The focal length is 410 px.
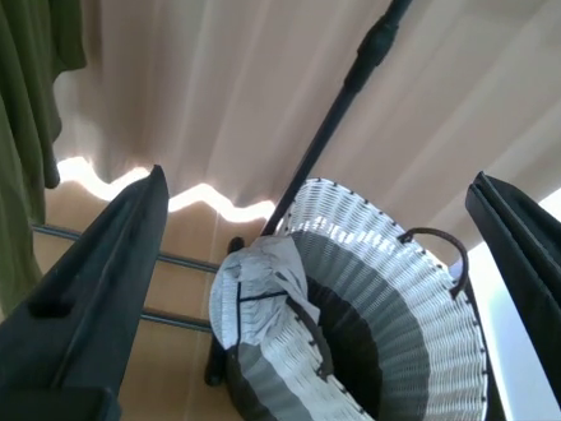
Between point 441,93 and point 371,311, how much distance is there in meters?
0.535

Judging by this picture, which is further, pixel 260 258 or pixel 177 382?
pixel 177 382

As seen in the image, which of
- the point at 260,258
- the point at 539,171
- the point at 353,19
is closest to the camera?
the point at 260,258

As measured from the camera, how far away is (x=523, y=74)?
2.869 feet

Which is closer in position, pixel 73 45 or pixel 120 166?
pixel 73 45

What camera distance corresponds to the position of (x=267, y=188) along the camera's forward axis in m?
1.211

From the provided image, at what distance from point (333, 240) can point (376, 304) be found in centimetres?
17.8

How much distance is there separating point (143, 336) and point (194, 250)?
9.86 inches

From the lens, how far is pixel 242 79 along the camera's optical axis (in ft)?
2.922

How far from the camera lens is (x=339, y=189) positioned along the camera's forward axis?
0.840 metres

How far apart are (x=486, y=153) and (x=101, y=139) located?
38.98 inches

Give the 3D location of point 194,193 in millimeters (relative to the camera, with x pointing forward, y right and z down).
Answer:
(1190, -243, -49)

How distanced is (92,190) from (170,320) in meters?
0.406

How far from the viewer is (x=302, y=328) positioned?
61.8cm

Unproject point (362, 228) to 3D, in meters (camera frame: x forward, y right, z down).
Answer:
(0.874, 0.176, 0.039)

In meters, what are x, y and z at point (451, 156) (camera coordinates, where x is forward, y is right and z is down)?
(1.078, 0.457, -0.144)

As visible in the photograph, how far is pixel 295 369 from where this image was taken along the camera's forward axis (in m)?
0.661

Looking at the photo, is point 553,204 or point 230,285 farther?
point 553,204

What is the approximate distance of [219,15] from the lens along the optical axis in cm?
77.3

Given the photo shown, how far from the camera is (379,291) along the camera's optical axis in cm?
91.9

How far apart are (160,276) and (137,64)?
0.498 meters

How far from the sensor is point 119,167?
1.134 m

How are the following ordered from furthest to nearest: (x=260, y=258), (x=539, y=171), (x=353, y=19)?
(x=539, y=171)
(x=353, y=19)
(x=260, y=258)
